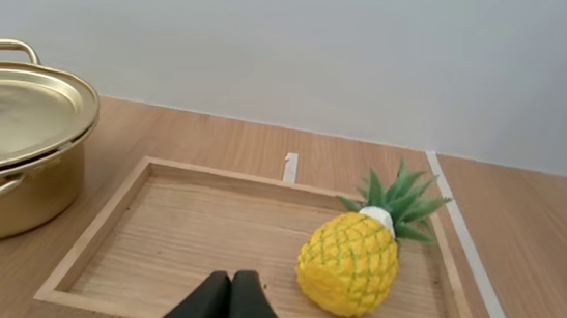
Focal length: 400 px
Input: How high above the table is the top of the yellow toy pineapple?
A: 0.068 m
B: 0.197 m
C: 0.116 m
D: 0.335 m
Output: A
